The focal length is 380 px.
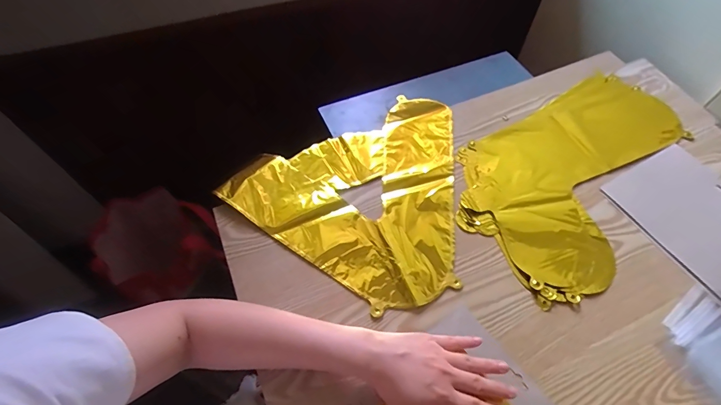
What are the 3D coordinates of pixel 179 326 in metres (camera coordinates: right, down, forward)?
(-0.175, 0.120, 0.366)

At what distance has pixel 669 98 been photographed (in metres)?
0.663

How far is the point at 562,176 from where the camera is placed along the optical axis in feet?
1.861

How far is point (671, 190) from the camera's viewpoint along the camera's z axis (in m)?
0.554

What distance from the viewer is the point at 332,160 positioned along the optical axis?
57.4cm

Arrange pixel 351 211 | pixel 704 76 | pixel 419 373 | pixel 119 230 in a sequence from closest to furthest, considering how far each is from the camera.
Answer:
pixel 419 373 → pixel 351 211 → pixel 704 76 → pixel 119 230

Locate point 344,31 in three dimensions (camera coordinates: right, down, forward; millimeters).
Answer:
(-43, -450, 993)

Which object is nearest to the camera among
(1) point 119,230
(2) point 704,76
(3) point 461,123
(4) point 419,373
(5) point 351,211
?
(4) point 419,373

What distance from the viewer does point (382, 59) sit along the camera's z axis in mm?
1115

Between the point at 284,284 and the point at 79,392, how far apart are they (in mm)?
241

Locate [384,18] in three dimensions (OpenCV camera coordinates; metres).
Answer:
(0.063, -0.494, 1.012)

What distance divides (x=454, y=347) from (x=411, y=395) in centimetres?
7.5

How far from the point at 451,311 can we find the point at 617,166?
359 millimetres

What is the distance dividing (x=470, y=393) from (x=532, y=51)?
0.958 metres

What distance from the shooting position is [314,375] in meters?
0.417

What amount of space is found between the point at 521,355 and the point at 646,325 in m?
0.162

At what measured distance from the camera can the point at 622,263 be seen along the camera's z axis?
1.626 feet

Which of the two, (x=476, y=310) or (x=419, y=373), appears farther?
(x=476, y=310)

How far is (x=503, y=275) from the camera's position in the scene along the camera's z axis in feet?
1.590

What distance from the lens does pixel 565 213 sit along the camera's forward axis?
53.3cm

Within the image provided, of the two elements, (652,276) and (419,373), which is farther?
(652,276)

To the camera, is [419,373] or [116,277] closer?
[419,373]

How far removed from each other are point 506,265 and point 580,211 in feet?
0.480
